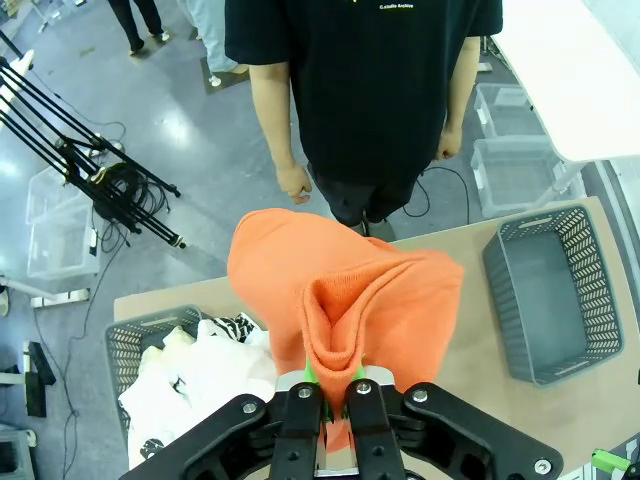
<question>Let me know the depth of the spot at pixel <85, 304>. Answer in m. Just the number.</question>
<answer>1.71</answer>
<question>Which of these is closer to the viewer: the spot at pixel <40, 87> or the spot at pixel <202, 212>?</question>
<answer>spot at pixel <202, 212></answer>
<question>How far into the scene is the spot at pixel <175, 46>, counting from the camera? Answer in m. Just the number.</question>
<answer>2.27</answer>
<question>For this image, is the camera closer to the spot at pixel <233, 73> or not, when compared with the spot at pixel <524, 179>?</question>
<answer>Nope</answer>
